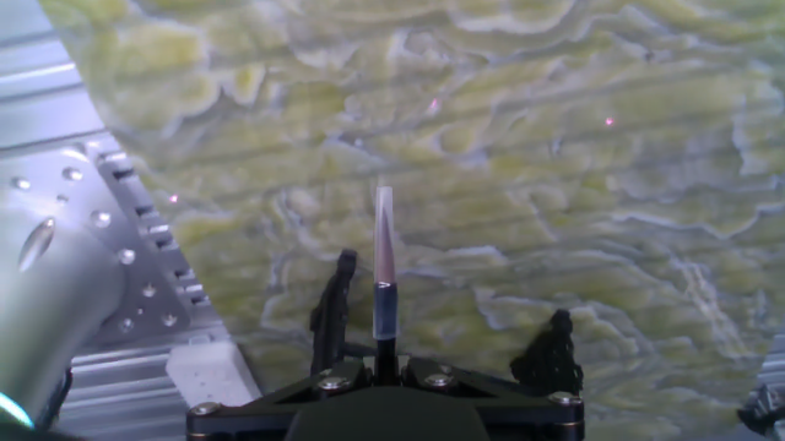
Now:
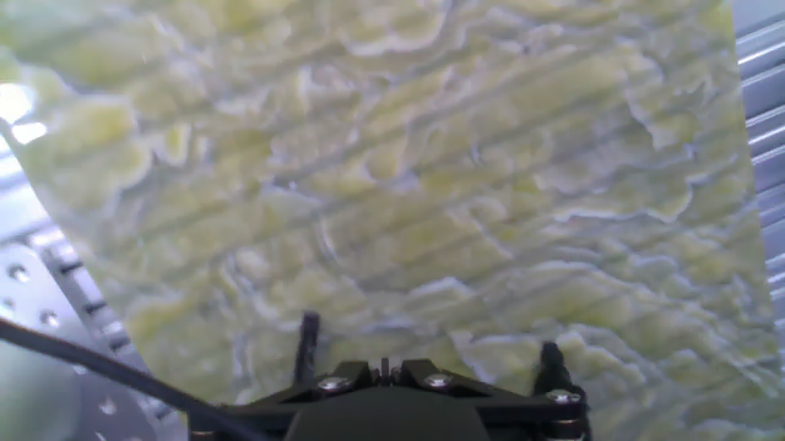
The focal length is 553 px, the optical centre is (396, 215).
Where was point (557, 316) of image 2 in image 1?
[579, 293]
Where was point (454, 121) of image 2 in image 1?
[544, 113]
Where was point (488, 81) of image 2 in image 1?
[596, 80]
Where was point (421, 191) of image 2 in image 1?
[487, 170]
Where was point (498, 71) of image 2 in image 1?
[610, 72]
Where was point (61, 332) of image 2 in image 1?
[110, 226]
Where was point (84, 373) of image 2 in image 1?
[129, 260]
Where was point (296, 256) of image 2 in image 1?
[347, 203]
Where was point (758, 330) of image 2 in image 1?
[758, 334]
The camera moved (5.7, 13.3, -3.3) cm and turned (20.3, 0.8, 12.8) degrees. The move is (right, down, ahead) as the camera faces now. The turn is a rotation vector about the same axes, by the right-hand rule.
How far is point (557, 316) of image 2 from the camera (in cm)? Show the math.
Same point in image 1: (579, 293)
Lens distortion: small
Corrected for the turn = (579, 293) rotated by (-20.3, -0.8, -12.8) degrees = (627, 461)
Shift in y = 461 - 316 = 145 px
Pixels from centre = 461 - 215 = 246 px
Depth = (focal length * move down - pixels from centre * move ahead) / shift = (553 * 13.3 - 246 * (-3.3)) / 145 = (7354.9 - (-811.8)) / 145 = 8166.7 / 145 = 56.3 cm
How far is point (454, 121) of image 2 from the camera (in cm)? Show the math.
Same point in image 1: (544, 113)
Lens distortion: small
Corrected for the turn = (544, 113) rotated by (-20.3, -0.8, -12.8) degrees = (530, 280)
Shift in y = 280 - 121 = 159 px
Pixels from centre = 280 - 215 = 65 px
Depth = (focal length * move down - pixels from centre * move ahead) / shift = (553 * 13.3 - 65 * (-3.3)) / 159 = (7354.9 - (-214.5)) / 159 = 7569.4 / 159 = 47.6 cm
